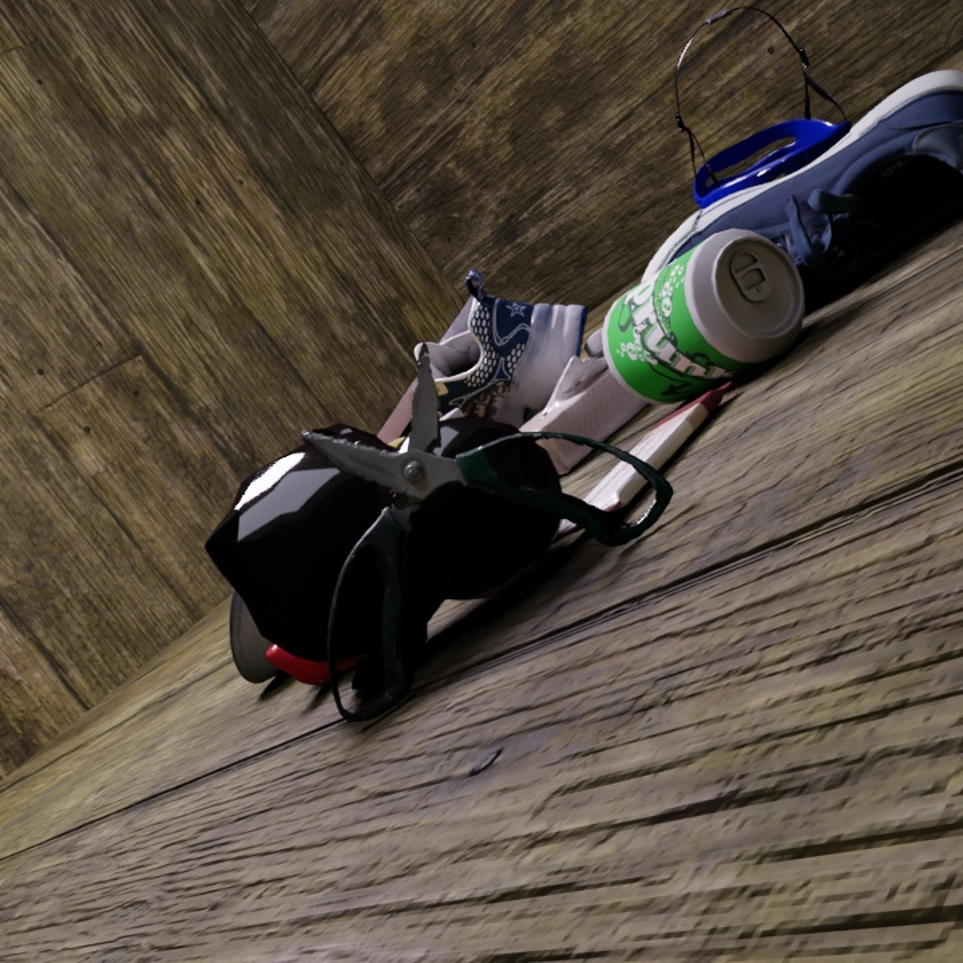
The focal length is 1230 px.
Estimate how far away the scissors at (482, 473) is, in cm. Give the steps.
Edge pixels: (330, 696), (658, 467)
Actual size across the line of sight ≈ 20.4 cm
Apparent size = √((658 − 330)² + (696 − 467)²) = 400 px
Distance = focal length × actual size ÷ apparent size = 1230 × 20.4 ÷ 400 = 62.7 cm
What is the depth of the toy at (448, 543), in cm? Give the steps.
Edge pixels: (220, 574), (561, 484)
Actual size across the line of sight ≈ 19.9 cm
Apparent size = √((561 − 220)² + (574 − 484)²) = 353 px
Distance = focal length × actual size ÷ apparent size = 1230 × 19.9 ÷ 353 = 69.3 cm
